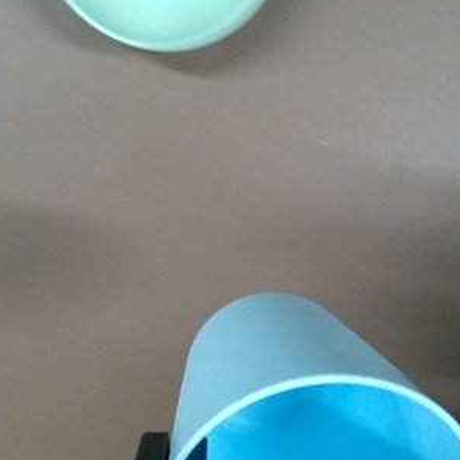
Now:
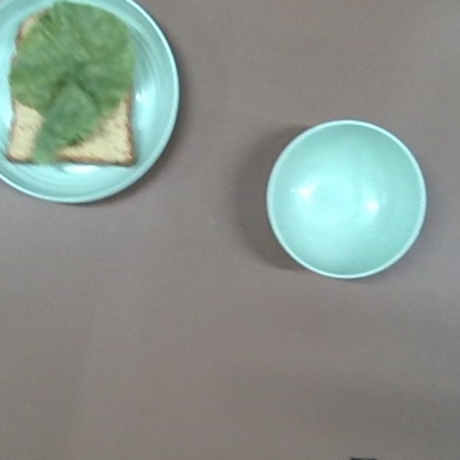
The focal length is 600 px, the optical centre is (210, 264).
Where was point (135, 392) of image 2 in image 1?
out of view
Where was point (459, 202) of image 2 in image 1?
out of view
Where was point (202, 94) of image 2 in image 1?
out of view
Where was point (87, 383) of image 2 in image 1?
out of view
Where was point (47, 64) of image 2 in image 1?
out of view
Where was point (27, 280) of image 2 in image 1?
out of view
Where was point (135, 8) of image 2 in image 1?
out of view
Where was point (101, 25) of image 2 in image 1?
out of view
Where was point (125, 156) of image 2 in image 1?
out of view
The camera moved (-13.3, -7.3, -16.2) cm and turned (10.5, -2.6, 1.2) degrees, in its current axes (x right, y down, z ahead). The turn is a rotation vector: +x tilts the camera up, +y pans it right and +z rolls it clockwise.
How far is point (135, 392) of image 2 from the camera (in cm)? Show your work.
Match in image 1: out of view, so can't triangulate
Depth by eye ≈ 57.6 cm
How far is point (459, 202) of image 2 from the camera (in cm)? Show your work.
Match in image 1: out of view, so can't triangulate
Depth by eye ≈ 56.6 cm
